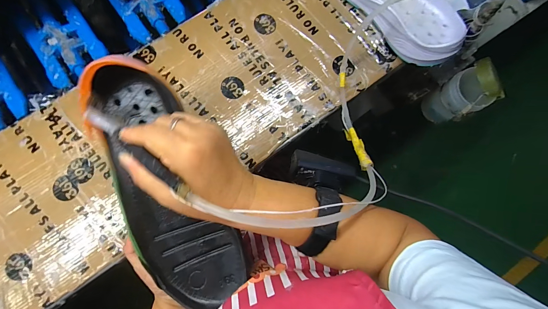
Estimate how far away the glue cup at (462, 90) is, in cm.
52.2
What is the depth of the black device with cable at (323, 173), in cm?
30.6
